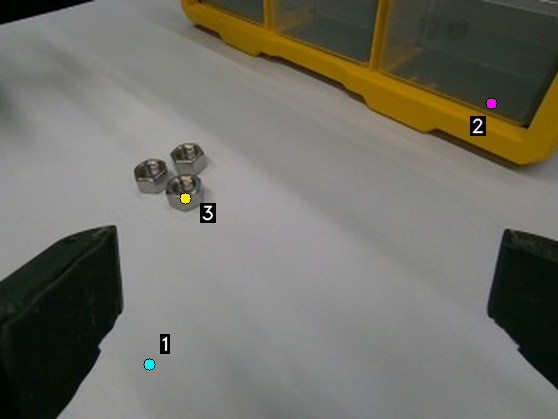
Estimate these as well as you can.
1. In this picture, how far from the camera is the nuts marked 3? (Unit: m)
0.228 m
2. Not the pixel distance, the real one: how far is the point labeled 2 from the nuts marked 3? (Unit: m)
0.206 m
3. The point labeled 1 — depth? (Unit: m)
0.168 m
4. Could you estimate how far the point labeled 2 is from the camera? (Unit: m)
0.251 m
